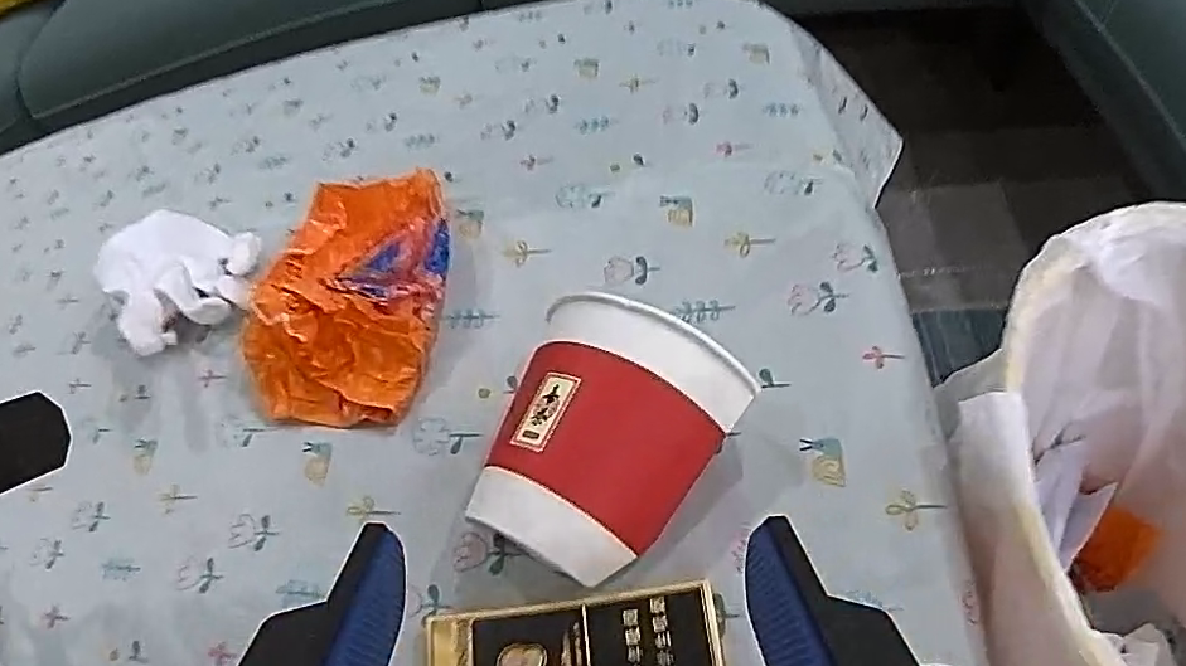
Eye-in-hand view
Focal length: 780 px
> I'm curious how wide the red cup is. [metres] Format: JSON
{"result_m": 0.064}
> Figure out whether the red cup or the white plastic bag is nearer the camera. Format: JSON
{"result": "red cup"}
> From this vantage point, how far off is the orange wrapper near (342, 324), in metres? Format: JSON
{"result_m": 0.303}
